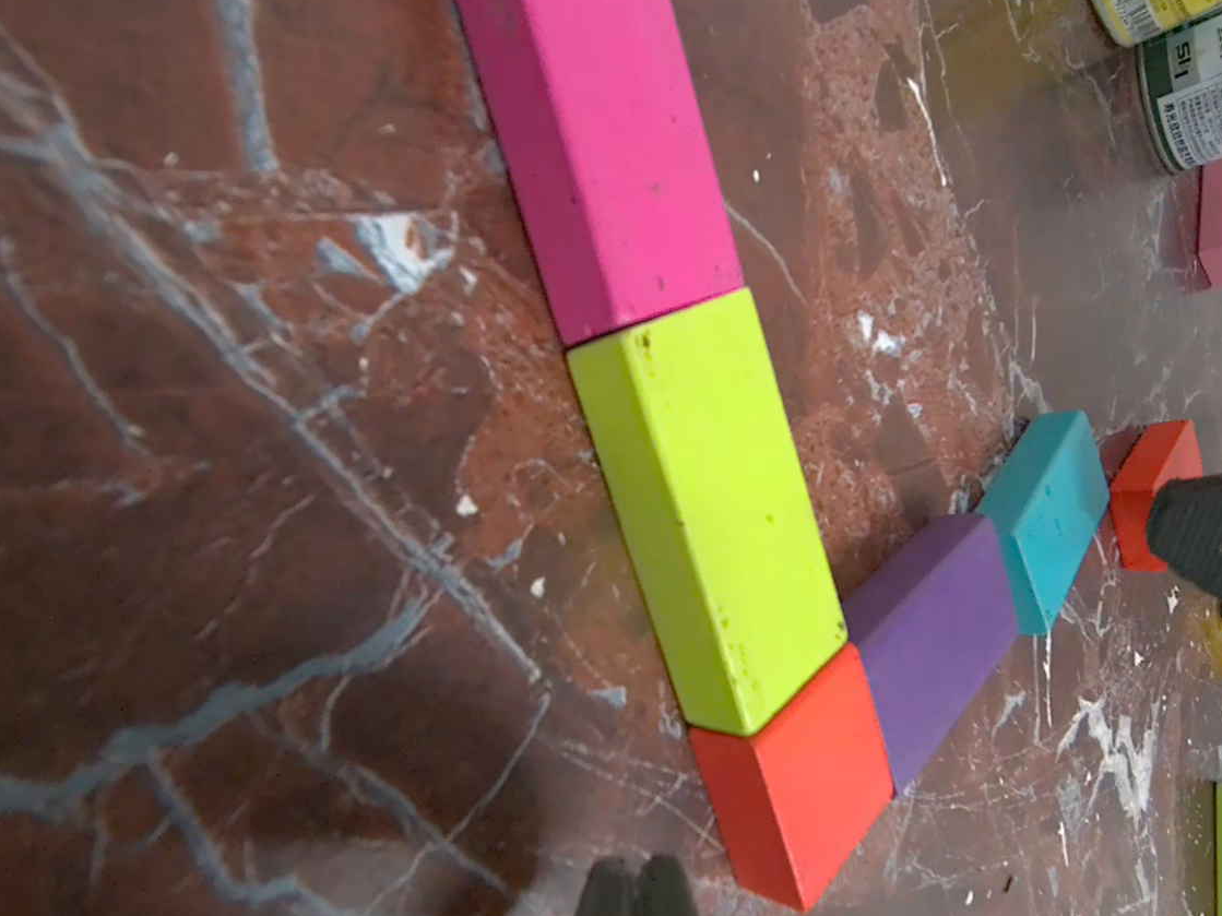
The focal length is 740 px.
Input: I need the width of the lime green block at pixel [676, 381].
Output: about 1.2 in
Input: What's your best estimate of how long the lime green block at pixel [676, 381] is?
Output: about 2.3 in
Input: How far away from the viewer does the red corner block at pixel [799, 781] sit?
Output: about 4.6 in
